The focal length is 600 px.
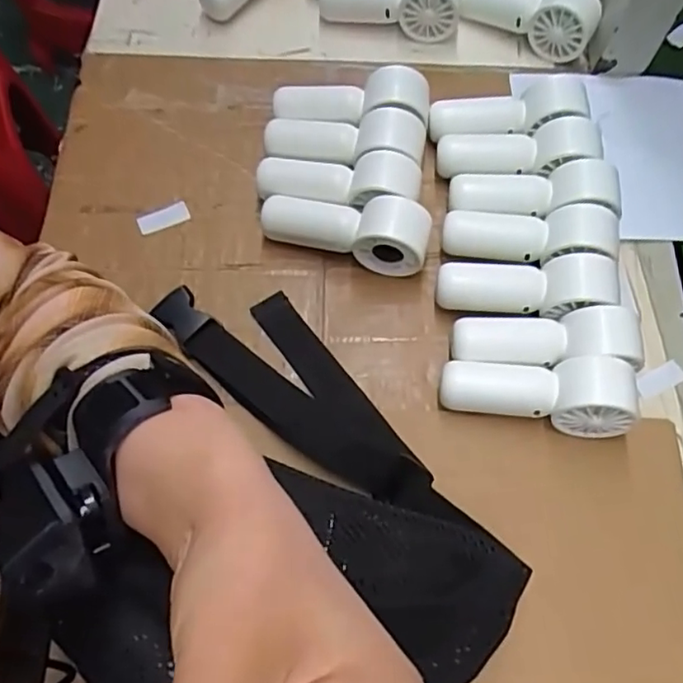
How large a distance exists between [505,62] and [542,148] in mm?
118

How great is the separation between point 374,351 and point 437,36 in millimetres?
283

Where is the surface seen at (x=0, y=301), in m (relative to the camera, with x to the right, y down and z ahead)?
(-0.161, -0.019, 0.288)

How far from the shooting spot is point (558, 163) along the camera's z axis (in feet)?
1.31

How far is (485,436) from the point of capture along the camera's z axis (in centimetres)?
36.2

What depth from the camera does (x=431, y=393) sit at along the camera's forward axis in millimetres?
375

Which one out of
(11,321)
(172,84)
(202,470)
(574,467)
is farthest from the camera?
(172,84)

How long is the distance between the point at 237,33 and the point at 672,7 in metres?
0.33

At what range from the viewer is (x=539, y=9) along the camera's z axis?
479 millimetres

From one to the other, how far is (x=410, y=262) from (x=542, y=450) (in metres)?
0.14

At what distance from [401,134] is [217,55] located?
0.614 feet

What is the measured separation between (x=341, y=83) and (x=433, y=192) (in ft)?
0.34

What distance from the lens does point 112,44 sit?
0.49 metres

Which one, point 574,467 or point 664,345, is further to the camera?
point 664,345

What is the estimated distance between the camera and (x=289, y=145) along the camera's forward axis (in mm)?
417

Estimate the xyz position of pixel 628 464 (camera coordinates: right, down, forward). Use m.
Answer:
(0.172, 0.074, 0.355)

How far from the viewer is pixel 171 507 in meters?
0.20

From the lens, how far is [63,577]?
216 millimetres

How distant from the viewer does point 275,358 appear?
38.1 cm

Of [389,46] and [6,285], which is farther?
[389,46]

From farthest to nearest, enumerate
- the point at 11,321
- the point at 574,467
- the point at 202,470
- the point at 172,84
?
the point at 172,84
the point at 574,467
the point at 11,321
the point at 202,470

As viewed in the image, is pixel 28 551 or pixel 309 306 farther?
pixel 309 306

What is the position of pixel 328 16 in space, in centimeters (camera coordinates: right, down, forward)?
(-1.0, -26.6, 49.8)
